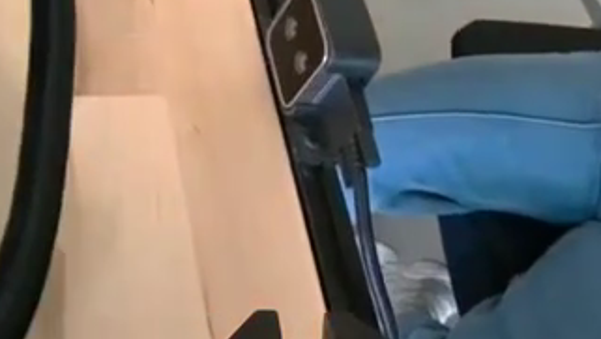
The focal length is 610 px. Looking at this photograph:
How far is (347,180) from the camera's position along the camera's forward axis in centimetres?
25.8

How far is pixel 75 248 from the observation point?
0.225 meters

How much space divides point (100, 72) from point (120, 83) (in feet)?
0.033

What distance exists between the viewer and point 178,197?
250 mm

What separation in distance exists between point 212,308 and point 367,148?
89 millimetres

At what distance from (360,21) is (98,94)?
0.376 ft

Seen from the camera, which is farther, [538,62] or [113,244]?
[538,62]

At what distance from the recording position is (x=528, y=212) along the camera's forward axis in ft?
2.589

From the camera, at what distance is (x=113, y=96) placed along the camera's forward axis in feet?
0.862

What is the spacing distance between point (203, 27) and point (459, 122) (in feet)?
1.771

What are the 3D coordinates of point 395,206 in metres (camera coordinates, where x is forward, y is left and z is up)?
(0.854, -0.130, -0.054)

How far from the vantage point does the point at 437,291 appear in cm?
81.0

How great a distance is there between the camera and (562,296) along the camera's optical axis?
0.695m

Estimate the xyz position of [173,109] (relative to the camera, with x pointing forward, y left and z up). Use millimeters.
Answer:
(270, 57, 26)

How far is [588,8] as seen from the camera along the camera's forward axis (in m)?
1.885

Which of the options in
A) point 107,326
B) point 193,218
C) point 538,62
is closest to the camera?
point 107,326

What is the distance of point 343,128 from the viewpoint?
0.257 metres

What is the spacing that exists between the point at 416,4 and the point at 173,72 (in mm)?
1437

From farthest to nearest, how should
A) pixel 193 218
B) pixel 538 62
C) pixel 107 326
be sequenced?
pixel 538 62
pixel 193 218
pixel 107 326

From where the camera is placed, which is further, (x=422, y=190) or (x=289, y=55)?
(x=422, y=190)

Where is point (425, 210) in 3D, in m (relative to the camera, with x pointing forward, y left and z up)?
(0.842, -0.169, -0.058)

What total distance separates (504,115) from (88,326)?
653 mm

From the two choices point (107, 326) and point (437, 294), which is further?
point (437, 294)
